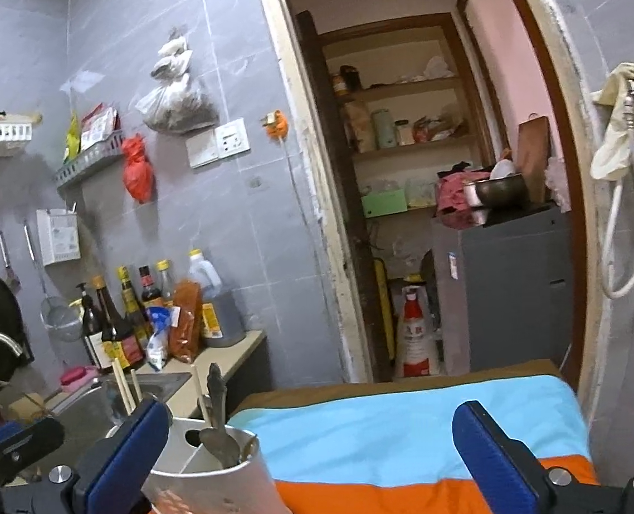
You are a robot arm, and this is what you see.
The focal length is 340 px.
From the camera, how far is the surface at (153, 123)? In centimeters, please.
It's about 75.1 cm away.
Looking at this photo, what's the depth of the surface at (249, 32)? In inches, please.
29.6 in.
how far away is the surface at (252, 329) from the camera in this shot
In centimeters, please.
The camera is 91.2 cm from the surface at (252, 329).
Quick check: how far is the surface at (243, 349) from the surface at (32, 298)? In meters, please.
I'd say 0.630 m.
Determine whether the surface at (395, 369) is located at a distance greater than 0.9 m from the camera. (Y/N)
Y
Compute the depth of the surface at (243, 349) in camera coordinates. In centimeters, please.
It's 79.4 cm away.
